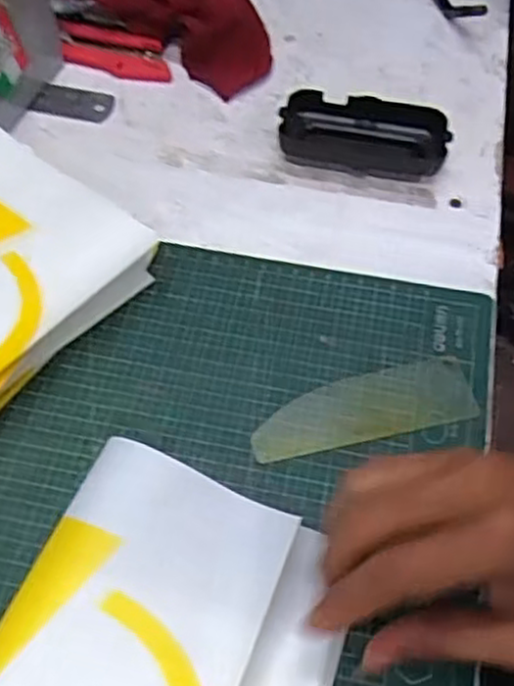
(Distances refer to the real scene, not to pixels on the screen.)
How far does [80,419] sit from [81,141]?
0.228 m

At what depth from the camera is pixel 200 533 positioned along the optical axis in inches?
11.93

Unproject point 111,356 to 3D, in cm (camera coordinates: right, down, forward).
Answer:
(-8.4, 0.8, 42.1)

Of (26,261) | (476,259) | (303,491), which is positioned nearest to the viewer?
(303,491)

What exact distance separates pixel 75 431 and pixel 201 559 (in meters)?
0.128

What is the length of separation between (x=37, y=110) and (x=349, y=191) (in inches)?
9.41

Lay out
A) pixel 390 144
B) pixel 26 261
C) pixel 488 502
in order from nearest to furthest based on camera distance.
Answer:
pixel 488 502, pixel 26 261, pixel 390 144

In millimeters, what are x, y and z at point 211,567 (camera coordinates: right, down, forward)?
(-19, 93, 299)

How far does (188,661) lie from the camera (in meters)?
0.285

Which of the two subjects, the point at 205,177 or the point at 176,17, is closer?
the point at 205,177

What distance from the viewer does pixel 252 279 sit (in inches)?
17.81

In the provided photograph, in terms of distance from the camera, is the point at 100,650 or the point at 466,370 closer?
the point at 100,650

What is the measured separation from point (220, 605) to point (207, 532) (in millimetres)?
30

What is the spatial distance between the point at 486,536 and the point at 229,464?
158mm

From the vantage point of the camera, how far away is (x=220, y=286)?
1.471ft

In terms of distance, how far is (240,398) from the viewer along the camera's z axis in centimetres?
40.6

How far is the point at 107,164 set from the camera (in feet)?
1.697

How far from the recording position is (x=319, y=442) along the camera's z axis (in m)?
0.389

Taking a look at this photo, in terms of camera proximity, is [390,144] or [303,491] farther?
[390,144]

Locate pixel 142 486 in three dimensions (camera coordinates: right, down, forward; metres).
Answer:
(-0.048, 0.060, 0.305)

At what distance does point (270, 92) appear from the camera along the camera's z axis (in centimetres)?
56.1

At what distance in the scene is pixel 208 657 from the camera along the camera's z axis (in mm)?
287

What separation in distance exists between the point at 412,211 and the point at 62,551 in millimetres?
320
